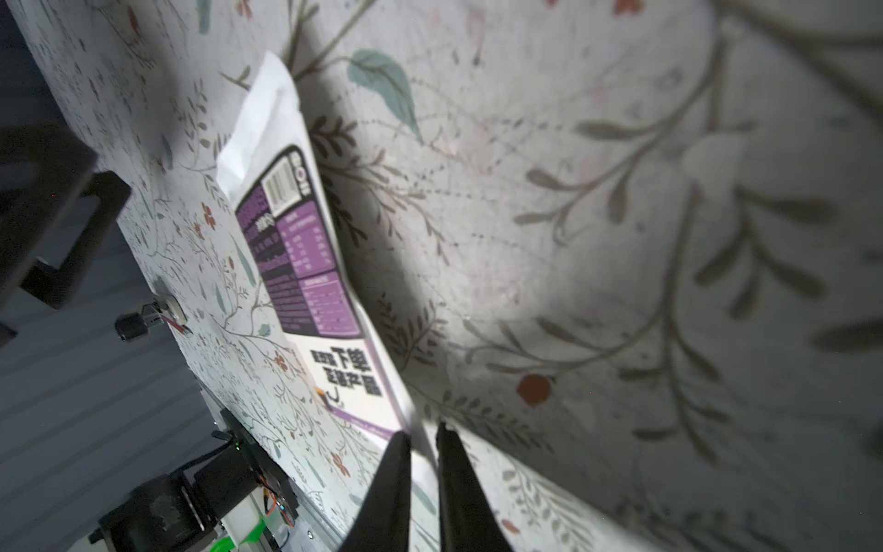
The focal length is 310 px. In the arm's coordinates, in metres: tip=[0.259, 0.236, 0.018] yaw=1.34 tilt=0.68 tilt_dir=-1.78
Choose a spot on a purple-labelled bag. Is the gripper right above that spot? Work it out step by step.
Purple-labelled bag: pixel (306, 268)
Going straight down, the gripper lands at: (455, 416)
Gap right in the image ≈ -0.057 m
Gap up in the image ≈ 0.039 m
Image right, in the arm's axes = (cos(yaw), sin(yaw)) = (cos(1.34), sin(1.34)) = (0.229, 0.973)
Image up, in the arm's axes = (-sin(yaw), cos(yaw)) = (-0.973, 0.229)
Move = gap right × image right + gap up × image up = -0.057 × (0.229, 0.973) + 0.039 × (-0.973, 0.229) = (-0.051, -0.047) m
Goal = tip + move = (0.259, 0.236) + (-0.051, -0.047) = (0.208, 0.189) m
Length of the move = √((-0.051)² + (-0.047)²) = 0.069 m
Lined up (within 0.02 m)? 0.069 ≥ 0.02, so no
